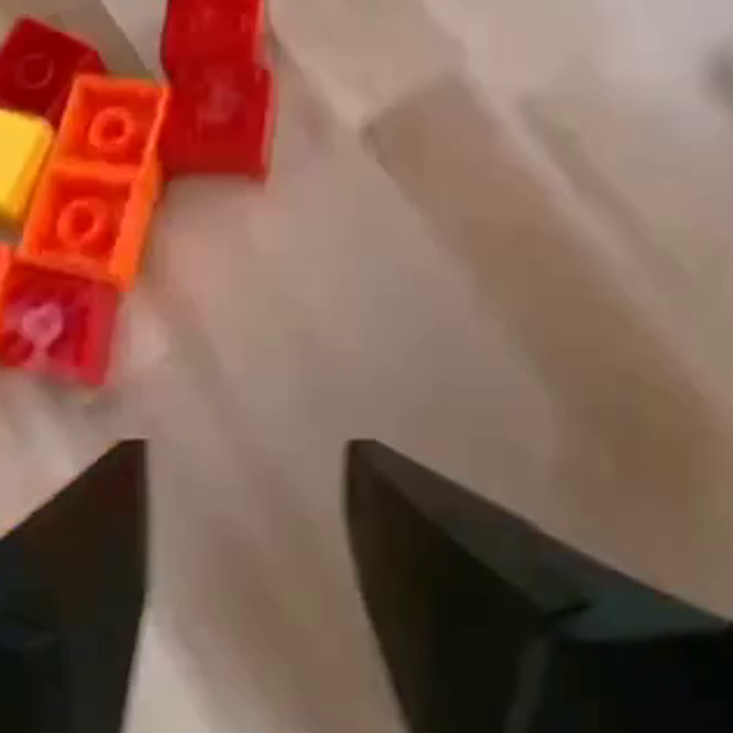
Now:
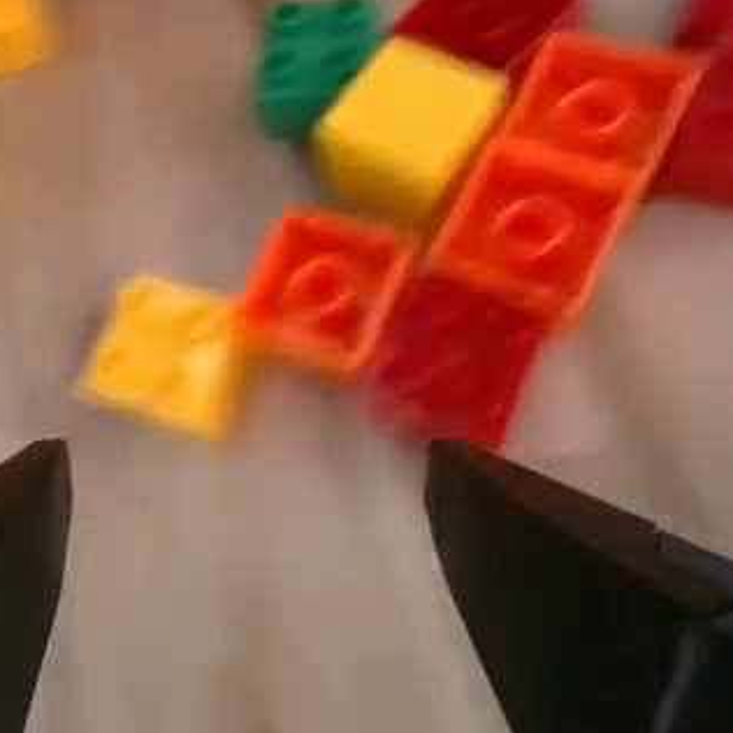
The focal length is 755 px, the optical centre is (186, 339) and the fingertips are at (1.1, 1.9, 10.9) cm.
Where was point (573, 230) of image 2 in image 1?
[107, 216]
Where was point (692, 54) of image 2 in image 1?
[165, 78]
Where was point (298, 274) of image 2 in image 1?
out of view
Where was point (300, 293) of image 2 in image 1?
out of view
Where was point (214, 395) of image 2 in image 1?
out of view
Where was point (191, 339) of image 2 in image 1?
out of view
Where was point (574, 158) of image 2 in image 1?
[101, 166]
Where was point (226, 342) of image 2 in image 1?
out of view
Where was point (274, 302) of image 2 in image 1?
out of view
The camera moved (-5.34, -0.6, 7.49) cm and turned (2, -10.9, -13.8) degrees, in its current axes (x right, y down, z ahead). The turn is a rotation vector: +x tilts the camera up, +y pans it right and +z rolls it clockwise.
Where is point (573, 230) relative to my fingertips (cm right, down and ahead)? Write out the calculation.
In image 1: (107, 216)
Lens distortion: small
Without the rotation = (107, 216) rotated by (-2, 10.9, 13.8) degrees = (278, 245)
Shift in x = 278 - 573 = -295 px
Pixels from centre = 278 - 186 = 92 px
Depth = (focal length × move right - pixels from centre × move ahead) / shift = (755 × (-5.34) - 92 × 7.49) / (-295) = (-4031.7 - 689.08) / (-295) = -4720.78 / (-295) = 16.0 cm
Right of the camera = (x - centre x) × depth / focal length = (573 - 186) × 16.0 / 755 = 8.2 cm
Down from the camera = (y - centre y) × depth / focal length = (230 - 339) × 16.0 / 755 = -2.3 cm
Offset = (right, down, depth) - fingertips = (8.2, -2.3, 16.0) - (1.1, 1.9, 10.9) = (7.1, -4.2, 5.1) cm
Between the fingers? no
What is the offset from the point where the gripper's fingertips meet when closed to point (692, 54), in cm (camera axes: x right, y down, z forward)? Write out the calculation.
In image 1: (165, 78)
Lens distortion: small
Without the rotation = (165, 78) rotated by (-2, 10.9, 13.8) degrees = (369, 122)
Shift in x = 369 - 692 = -323 px
Pixels from centre = 369 - 186 = 183 px
Depth = (focal length × move right - pixels from centre × move ahead) / shift = (755 × (-5.34) - 183 × 7.49) / (-323) = (-4031.7 - 1370.67) / (-323) = -5402.37 / (-323) = 16.7 cm
Right of the camera = (x - centre x) × depth / focal length = (692 - 186) × 16.7 / 755 = 11.2 cm
Down from the camera = (y - centre y) × depth / focal length = (54 - 339) × 16.7 / 755 = -6.3 cm
Offset = (right, down, depth) - fingertips = (11.2, -6.3, 16.7) - (1.1, 1.9, 10.9) = (10.1, -8.2, 5.8) cm
Between the fingers? no
